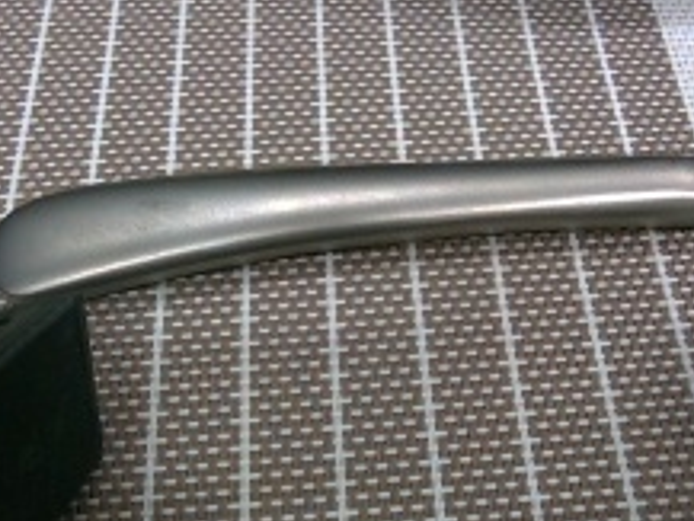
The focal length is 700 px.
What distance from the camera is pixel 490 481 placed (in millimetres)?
91

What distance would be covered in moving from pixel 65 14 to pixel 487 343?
98 millimetres

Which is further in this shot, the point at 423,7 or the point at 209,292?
the point at 423,7

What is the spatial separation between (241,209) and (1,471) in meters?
0.05

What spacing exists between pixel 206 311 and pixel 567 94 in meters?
0.07

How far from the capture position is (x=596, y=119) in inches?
4.68

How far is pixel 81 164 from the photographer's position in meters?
0.12

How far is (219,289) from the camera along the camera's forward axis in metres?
0.10

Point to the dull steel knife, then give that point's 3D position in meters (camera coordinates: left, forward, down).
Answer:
(522,206), at (-0.027, 0.106, -0.008)

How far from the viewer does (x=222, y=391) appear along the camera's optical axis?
98 mm

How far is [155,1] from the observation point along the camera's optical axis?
13.3 centimetres

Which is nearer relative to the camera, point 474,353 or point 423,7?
point 474,353

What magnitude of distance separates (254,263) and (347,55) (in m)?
0.04

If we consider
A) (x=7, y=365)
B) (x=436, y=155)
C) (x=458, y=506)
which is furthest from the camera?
(x=436, y=155)

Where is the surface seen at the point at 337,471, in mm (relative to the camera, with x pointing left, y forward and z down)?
(1, 92, 28)

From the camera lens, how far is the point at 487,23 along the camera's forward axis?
130 mm

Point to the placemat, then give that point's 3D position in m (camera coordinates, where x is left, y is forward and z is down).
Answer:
[334, 445], at (0.002, 0.094, 0.025)

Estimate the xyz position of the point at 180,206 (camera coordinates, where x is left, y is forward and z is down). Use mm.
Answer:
(25, 106, -8)

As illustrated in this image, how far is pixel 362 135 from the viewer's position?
118 mm
